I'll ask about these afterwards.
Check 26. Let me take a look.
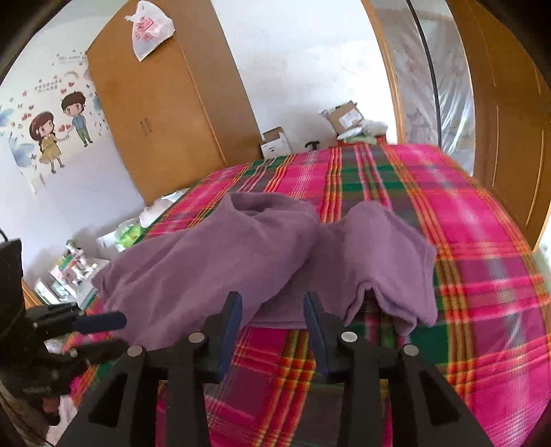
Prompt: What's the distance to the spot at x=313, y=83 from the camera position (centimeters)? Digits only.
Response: 106.0

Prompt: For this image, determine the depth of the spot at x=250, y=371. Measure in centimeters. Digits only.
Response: 15.6

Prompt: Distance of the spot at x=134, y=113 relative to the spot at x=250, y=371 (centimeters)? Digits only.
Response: 140.4

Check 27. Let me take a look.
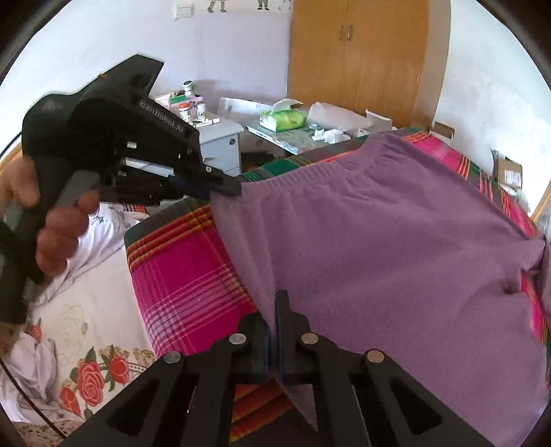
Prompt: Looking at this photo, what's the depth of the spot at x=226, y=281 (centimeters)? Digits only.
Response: 13.6

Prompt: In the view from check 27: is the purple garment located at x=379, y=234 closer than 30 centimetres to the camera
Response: yes

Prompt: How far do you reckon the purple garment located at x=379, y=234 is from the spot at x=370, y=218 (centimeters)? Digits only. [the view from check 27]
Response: 1.7

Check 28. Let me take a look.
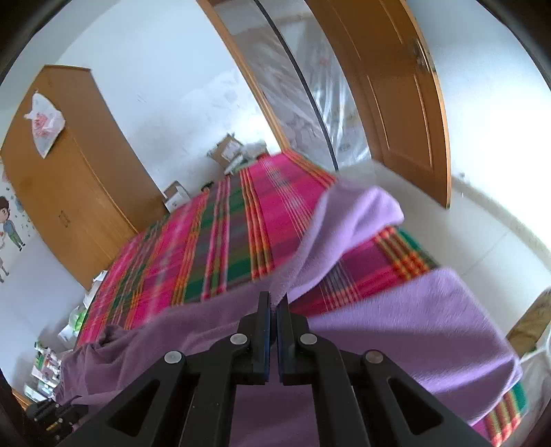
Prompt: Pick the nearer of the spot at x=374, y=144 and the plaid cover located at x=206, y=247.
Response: plaid cover located at x=206, y=247

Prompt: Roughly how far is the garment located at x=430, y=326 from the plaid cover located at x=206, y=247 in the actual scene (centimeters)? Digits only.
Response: 34.4

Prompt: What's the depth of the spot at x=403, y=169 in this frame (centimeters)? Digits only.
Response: 133.3

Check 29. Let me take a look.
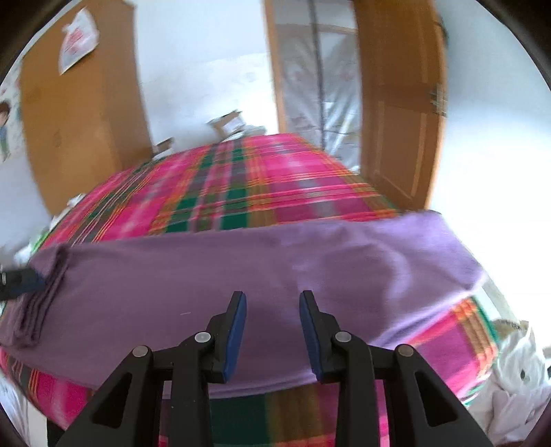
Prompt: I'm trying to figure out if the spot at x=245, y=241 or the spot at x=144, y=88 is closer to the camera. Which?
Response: spot at x=245, y=241

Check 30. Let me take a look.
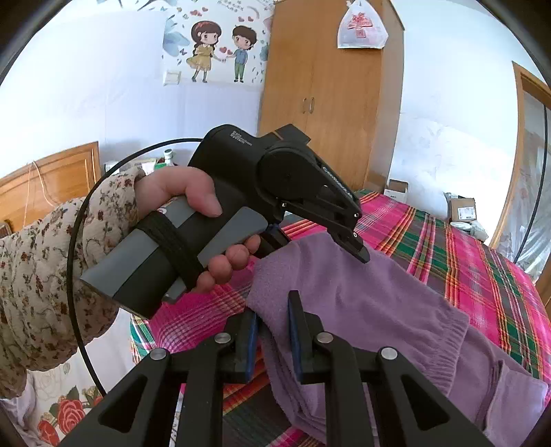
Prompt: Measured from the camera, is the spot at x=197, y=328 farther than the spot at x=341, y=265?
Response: no

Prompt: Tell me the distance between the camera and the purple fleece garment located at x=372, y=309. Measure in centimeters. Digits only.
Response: 17.1

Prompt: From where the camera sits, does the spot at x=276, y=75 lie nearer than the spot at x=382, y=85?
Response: no

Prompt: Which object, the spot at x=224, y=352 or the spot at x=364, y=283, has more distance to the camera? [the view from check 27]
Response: spot at x=364, y=283

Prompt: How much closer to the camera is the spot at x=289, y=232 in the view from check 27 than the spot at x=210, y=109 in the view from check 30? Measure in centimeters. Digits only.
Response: 91.8

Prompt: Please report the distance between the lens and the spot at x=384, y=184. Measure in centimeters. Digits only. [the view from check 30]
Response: 137.9

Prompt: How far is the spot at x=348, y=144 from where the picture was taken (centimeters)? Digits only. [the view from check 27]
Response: 29.1

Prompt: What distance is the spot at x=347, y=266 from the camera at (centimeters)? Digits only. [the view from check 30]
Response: 21.4

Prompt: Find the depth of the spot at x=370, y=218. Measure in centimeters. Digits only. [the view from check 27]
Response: 15.7

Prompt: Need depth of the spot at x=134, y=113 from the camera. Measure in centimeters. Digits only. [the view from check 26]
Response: 88.5

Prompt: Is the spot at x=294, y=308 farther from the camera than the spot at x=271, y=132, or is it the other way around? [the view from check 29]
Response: spot at x=271, y=132

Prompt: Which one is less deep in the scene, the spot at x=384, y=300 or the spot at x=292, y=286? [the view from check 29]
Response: spot at x=384, y=300

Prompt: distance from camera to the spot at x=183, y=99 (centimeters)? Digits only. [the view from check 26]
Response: 80.8

